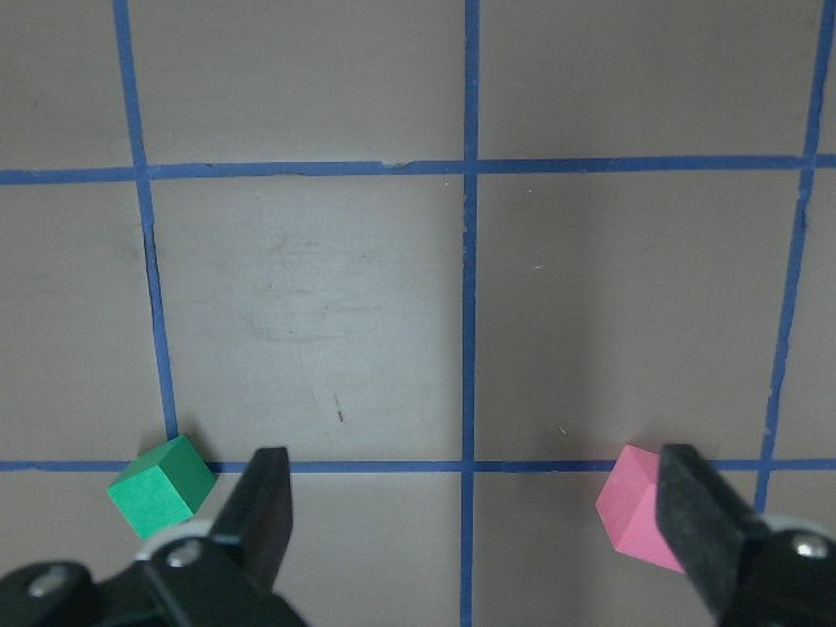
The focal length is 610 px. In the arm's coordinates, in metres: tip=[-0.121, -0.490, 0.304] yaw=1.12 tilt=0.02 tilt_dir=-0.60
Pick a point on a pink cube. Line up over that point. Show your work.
Pink cube: at (625, 503)
Going straight down, the gripper lands at: (454, 271)
Error right in the picture ~ 0.125 m
Error up in the picture ~ -0.168 m
Picture right, in the arm's axes = (cos(yaw), sin(yaw)) = (cos(1.12), sin(1.12)) = (0.436, 0.900)
Picture up, in the arm's axes = (-sin(yaw), cos(yaw)) = (-0.900, 0.436)
Move = error right * picture right + error up * picture up = 0.125 * (0.436, 0.900) + (-0.168) * (-0.900, 0.436) = (0.206, 0.039) m
New position = tip + move = (-0.121, -0.490) + (0.206, 0.039) = (0.085, -0.451) m
Distance to move = sqrt(0.206**2 + 0.039**2) = 0.210 m
Lined up already (within 0.02 m)? 0.210 >= 0.02, so no
